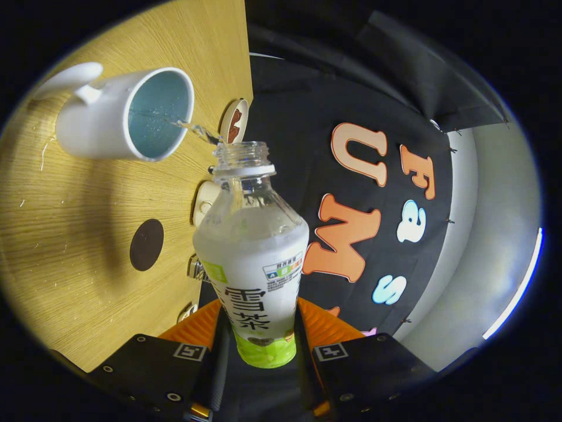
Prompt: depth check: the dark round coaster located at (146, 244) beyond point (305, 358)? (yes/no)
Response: yes

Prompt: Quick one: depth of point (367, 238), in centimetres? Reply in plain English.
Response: The distance from the camera to point (367, 238) is 76.3 cm.

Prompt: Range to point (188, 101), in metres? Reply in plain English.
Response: The range from the camera to point (188, 101) is 0.132 m.

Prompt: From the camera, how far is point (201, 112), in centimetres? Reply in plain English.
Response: The distance between the lens and point (201, 112) is 36.8 cm.

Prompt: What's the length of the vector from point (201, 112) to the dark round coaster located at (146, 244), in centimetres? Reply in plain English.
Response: The distance separating point (201, 112) and the dark round coaster located at (146, 244) is roughly 35.5 cm.

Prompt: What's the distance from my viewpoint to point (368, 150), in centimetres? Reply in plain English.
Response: Measured from the camera, point (368, 150) is 79.1 cm away.

